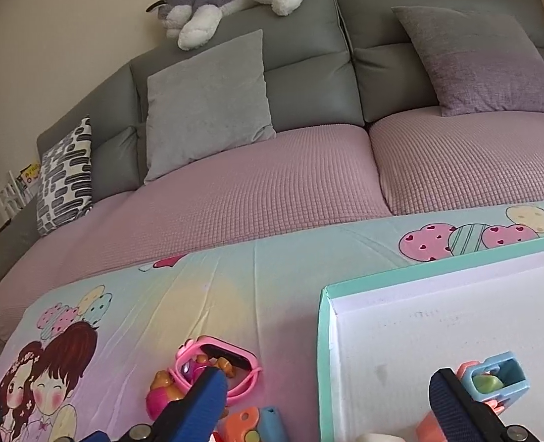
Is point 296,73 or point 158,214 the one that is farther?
point 296,73

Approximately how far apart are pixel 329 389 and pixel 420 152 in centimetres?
43.6

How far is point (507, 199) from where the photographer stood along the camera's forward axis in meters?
0.311

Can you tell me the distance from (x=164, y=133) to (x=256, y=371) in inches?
30.78

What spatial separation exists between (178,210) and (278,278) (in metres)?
0.336

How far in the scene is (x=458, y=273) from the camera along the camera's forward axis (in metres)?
0.196

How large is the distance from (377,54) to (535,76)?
45.0 centimetres

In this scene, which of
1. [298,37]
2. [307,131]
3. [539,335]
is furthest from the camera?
[298,37]

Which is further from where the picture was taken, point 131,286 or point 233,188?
point 233,188

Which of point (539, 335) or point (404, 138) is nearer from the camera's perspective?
point (539, 335)

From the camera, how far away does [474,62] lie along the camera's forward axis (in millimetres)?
559

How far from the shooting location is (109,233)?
64.2cm

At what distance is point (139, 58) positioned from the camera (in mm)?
1034

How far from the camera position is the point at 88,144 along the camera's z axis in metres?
1.023

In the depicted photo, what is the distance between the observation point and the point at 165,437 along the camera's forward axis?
0.065 meters

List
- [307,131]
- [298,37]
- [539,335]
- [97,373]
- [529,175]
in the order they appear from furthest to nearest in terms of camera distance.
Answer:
1. [298,37]
2. [307,131]
3. [529,175]
4. [97,373]
5. [539,335]

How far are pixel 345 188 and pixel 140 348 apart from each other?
35.1 centimetres

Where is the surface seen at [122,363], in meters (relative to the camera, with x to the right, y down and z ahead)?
(-0.162, 0.135, 0.265)

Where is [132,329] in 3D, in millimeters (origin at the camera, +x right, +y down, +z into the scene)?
(-162, 112, 304)

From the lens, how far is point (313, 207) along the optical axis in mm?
426

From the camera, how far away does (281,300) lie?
265 mm

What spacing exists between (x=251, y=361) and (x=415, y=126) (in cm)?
59.1

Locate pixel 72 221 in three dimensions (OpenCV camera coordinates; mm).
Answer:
(-761, -46, 980)
